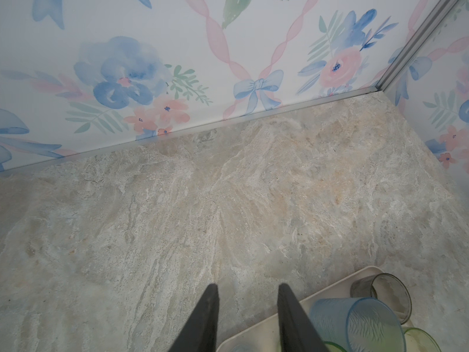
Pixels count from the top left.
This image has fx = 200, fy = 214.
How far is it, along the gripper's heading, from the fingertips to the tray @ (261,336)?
Looks like 13.6 centimetres.

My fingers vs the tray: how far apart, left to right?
Approximately 2.0 centimetres right.

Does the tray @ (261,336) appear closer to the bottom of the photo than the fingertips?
Yes.

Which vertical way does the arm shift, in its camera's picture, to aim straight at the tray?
Down, in the camera frame.

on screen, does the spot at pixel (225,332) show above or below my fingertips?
In the frame, the spot at pixel (225,332) is below the fingertips.

